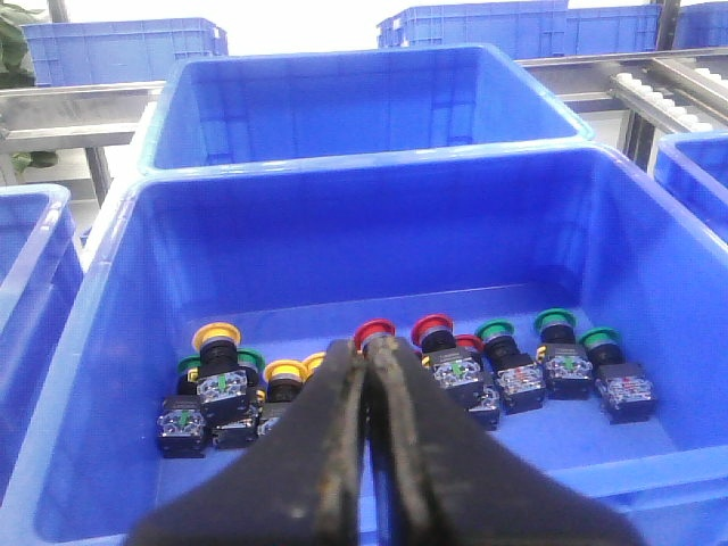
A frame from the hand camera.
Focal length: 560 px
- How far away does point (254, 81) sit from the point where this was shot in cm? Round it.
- Roughly 76 centimetres from the viewpoint.
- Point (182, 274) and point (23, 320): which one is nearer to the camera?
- point (23, 320)
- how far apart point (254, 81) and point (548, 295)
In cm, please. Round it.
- Estimated: 47 centimetres.
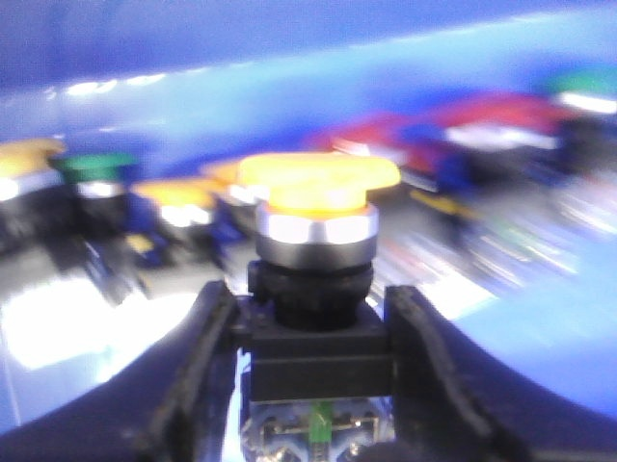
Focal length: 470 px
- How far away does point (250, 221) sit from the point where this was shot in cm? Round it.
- Roughly 19 centimetres from the viewpoint.
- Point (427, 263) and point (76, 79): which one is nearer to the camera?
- point (427, 263)
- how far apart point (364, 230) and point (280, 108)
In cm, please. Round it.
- Estimated: 16 centimetres.
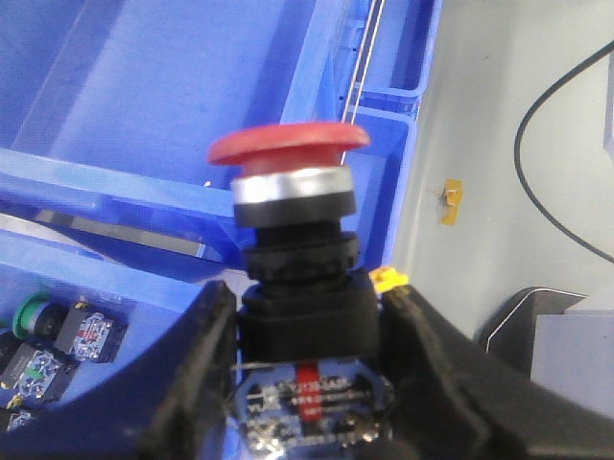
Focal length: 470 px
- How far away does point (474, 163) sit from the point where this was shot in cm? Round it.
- Roughly 129 centimetres from the viewpoint.
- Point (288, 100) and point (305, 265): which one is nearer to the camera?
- point (305, 265)
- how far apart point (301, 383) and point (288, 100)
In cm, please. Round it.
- Estimated: 20 centimetres.
